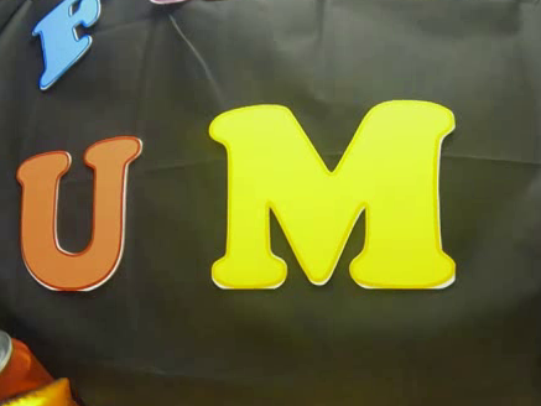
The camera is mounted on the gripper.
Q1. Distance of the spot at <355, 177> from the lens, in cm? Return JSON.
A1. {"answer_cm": 55.8}

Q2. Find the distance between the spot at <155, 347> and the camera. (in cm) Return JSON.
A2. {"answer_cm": 63.7}

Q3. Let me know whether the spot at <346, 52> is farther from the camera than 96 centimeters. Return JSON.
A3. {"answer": false}

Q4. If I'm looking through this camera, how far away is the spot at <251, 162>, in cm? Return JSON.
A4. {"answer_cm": 60.0}

